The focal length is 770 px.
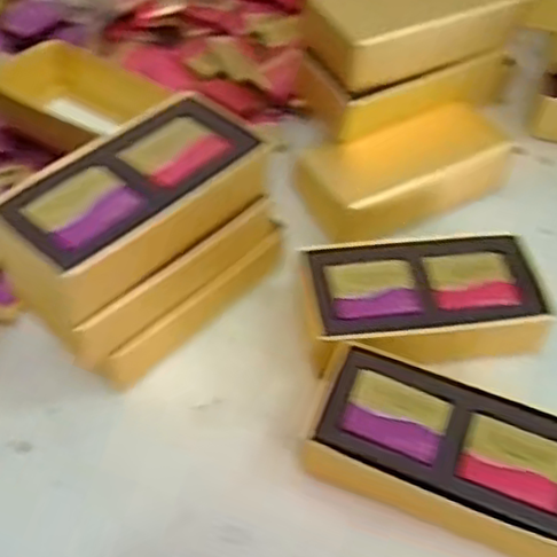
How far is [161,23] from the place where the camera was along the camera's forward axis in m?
0.520

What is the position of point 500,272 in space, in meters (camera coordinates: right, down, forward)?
(0.109, -0.003, 0.385)

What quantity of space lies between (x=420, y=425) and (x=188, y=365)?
11.6 cm

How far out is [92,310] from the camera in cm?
31.6

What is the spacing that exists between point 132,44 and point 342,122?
0.592 ft

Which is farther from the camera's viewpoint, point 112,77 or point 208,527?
point 112,77

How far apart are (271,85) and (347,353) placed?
0.220m

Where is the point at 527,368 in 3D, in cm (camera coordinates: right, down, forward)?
(12.3, 4.4, 38.9)

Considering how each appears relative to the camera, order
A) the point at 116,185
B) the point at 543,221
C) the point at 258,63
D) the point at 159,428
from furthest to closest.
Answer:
the point at 258,63 > the point at 543,221 > the point at 159,428 > the point at 116,185

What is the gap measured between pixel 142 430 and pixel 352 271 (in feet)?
0.411

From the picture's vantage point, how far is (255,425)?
359 mm

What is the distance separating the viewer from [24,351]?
1.238ft

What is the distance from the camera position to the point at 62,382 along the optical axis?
37.1 centimetres

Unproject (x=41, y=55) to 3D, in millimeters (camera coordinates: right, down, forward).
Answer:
(-145, -137, 466)

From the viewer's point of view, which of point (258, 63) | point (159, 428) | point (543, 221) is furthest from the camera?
point (258, 63)

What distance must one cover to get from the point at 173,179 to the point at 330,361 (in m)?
0.106

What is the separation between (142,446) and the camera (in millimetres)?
354

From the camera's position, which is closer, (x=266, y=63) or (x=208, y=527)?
(x=208, y=527)

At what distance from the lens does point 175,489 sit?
341 mm

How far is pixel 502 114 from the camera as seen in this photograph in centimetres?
49.1

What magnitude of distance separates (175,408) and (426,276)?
13.7cm

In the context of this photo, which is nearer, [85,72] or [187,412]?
[187,412]

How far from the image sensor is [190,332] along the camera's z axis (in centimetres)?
38.9
